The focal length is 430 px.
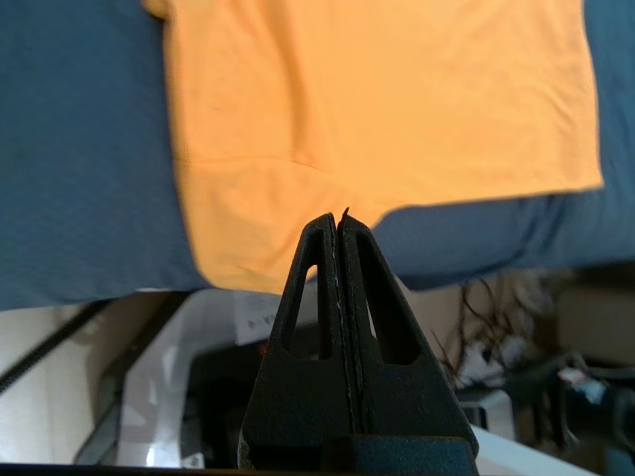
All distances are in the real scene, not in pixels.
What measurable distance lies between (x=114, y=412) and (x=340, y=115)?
1.652ft

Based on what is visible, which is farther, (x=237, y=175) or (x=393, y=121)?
(x=393, y=121)

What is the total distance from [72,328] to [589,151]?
2.721 feet

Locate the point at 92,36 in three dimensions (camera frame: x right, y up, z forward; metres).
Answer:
(-0.130, 0.116, 0.244)

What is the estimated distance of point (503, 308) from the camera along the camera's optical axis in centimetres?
142.3

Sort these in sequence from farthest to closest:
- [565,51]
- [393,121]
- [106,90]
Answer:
1. [565,51]
2. [393,121]
3. [106,90]

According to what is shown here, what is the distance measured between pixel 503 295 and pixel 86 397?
4.003 feet

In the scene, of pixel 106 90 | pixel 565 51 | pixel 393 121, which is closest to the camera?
pixel 106 90

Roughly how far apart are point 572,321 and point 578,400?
0.899 m

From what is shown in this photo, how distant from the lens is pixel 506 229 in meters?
0.529

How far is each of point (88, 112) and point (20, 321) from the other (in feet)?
1.971

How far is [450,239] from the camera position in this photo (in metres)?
0.485

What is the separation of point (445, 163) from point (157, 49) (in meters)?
0.282

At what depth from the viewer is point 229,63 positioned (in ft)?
0.952

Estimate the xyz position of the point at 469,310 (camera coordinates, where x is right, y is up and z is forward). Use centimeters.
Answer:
(45.8, -22.0, 133.3)

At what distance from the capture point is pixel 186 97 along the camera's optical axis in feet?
0.879

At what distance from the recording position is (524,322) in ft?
4.853

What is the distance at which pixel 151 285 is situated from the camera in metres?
0.340

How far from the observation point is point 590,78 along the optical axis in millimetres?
564

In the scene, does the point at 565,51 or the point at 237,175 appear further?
the point at 565,51

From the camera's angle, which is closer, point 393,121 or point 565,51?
point 393,121

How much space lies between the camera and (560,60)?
533 mm

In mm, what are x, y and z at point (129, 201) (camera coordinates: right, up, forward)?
(-122, 24, 273)
